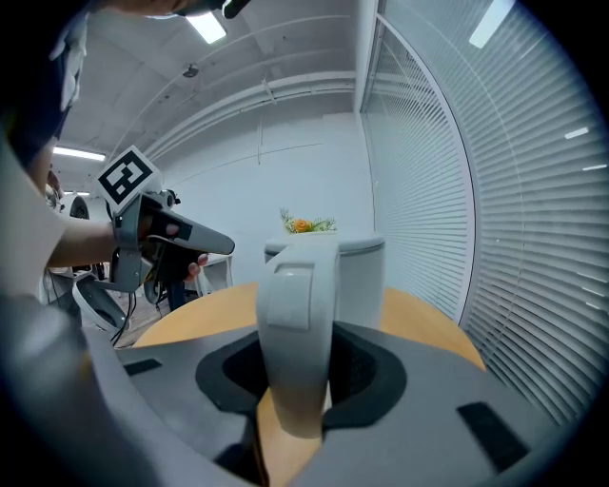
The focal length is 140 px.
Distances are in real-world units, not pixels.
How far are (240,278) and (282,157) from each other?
1.838 meters

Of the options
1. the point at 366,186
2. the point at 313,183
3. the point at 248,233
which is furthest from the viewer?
the point at 248,233

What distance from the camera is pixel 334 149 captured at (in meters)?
1.542

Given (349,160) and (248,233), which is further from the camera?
(248,233)

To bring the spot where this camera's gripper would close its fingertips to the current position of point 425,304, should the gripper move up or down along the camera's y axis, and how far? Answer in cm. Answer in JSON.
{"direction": "down", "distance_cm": 14.9}

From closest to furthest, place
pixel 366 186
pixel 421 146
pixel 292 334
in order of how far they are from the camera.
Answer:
pixel 292 334
pixel 421 146
pixel 366 186

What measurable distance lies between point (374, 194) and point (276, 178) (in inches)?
48.34

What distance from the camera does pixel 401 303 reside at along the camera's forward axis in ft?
1.438

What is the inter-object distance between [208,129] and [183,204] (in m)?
1.418

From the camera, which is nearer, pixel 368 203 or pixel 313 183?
pixel 368 203

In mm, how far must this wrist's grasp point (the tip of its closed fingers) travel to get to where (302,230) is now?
307

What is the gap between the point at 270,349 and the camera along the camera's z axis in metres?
0.067

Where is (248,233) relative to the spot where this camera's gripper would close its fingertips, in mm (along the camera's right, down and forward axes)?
(-792, -236, 1825)

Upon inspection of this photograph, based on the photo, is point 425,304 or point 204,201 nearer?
point 425,304

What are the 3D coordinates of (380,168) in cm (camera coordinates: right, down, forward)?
(64.1, -67.2, 107.2)

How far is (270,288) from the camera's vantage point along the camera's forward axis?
6.9 centimetres

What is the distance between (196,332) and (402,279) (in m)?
1.062

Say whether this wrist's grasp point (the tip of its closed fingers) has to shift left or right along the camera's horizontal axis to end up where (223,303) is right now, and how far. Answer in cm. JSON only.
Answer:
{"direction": "left", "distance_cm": 34.3}

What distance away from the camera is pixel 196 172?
1973 millimetres

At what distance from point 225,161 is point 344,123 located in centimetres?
181.5

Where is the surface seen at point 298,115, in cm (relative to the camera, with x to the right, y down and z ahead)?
(-10.6, -184.9, 160.9)

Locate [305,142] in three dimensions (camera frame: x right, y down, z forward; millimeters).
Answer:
(1, -1372, 1644)

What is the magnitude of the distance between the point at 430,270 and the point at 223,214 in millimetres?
2393

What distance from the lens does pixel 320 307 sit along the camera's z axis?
0.203ft

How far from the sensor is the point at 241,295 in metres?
0.623

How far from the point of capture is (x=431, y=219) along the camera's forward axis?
52.2cm

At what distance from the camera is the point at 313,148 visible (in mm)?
1639
